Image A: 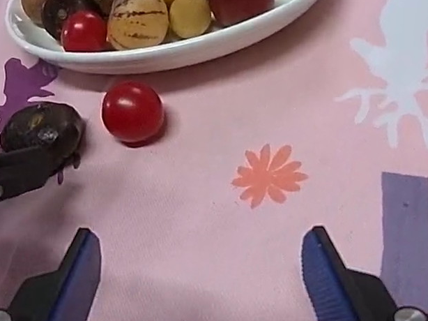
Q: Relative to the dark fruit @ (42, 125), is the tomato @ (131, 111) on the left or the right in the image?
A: right
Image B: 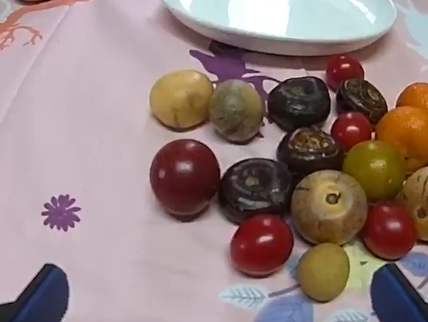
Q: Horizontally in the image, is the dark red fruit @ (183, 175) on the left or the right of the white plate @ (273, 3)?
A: left
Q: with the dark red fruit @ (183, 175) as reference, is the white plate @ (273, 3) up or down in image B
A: up
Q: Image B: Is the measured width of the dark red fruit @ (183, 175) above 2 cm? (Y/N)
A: Y
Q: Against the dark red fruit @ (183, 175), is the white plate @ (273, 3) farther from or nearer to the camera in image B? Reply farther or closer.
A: farther
